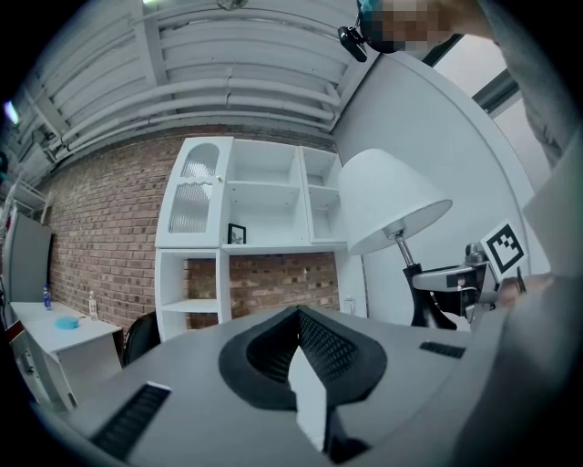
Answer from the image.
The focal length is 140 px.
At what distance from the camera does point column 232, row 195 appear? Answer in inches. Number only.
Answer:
28.2
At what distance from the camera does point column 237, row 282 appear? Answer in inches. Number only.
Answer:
30.8
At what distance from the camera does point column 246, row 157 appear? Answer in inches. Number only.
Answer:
32.1
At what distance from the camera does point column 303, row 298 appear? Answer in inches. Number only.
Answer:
34.1
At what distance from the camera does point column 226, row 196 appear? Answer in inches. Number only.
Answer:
25.1
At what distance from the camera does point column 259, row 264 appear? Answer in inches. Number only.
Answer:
33.2
